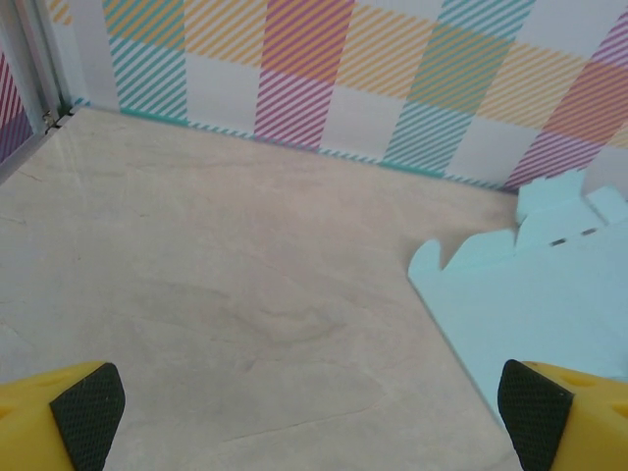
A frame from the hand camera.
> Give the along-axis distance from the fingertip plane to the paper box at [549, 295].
~10.0in.
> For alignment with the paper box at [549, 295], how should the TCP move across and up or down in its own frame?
9.6in right; 6.0in down.
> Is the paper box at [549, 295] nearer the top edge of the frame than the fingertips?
Yes.
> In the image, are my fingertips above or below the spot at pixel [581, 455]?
Above.
